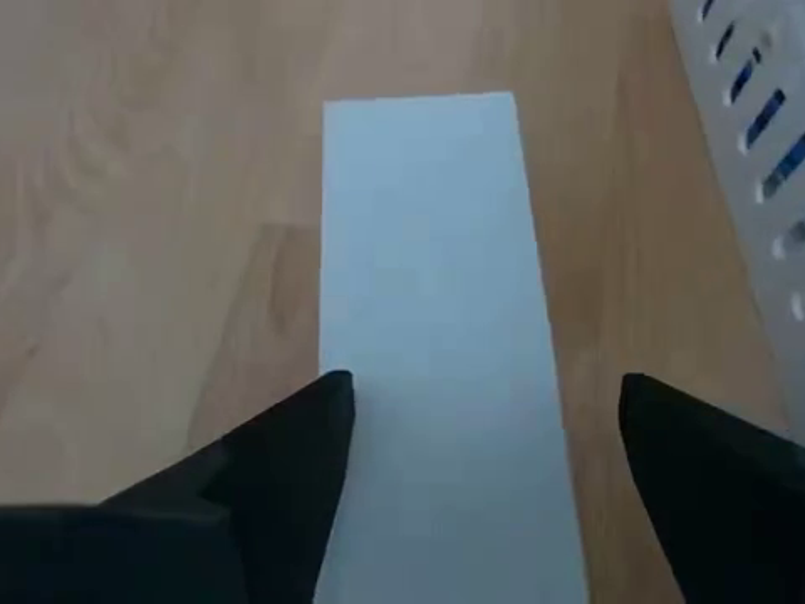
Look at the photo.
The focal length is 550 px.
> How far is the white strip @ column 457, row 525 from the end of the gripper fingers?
2.6 cm
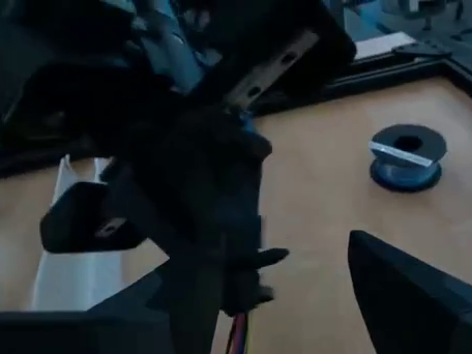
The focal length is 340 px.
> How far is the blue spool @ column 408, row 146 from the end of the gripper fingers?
26.0 cm
